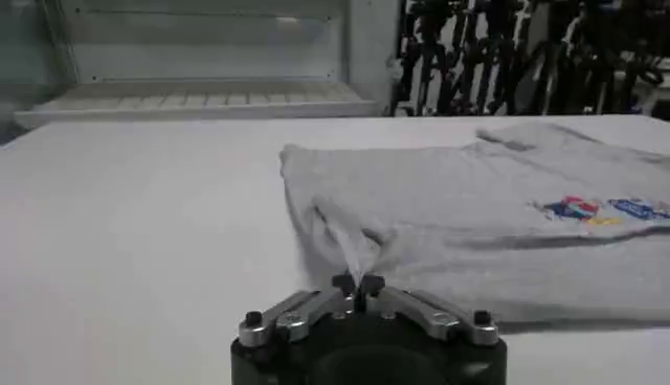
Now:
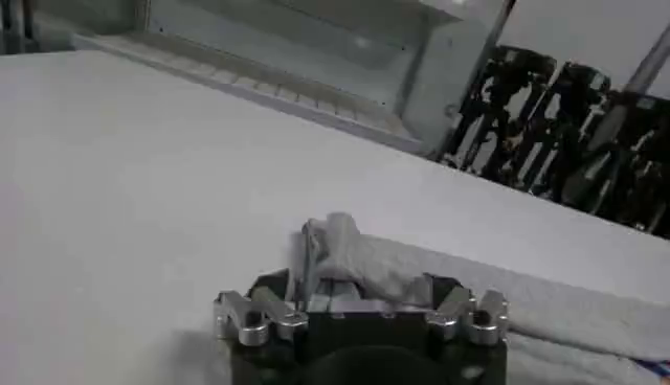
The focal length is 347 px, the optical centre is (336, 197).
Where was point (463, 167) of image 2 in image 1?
[418, 110]
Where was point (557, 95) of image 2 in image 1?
[482, 14]
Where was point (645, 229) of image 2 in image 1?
[594, 110]
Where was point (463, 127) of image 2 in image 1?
[408, 72]
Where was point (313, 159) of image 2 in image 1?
[280, 153]
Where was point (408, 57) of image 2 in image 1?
[337, 21]
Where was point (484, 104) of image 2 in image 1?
[418, 45]
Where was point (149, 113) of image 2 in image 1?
[128, 163]
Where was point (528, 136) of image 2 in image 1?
[467, 61]
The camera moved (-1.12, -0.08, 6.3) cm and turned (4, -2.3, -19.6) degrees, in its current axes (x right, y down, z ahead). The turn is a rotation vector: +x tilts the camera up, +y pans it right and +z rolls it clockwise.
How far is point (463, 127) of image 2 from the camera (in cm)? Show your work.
Match in image 1: (408, 72)
Lens distortion: small
With the camera's turn undone = (408, 72) rotated by (-4, 2.3, 19.6) degrees = (454, 130)
Disparity in x = 454 - 463 = -9 px, too small to triangulate
Depth ≈ 121.7 cm
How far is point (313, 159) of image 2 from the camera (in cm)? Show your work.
Match in image 1: (280, 153)
Lens distortion: small
With the camera's turn undone = (280, 153) rotated by (-4, 2.3, 19.6) degrees = (308, 163)
Disparity in x = 308 - 313 = -5 px, too small to triangulate
Depth ≈ 43.8 cm
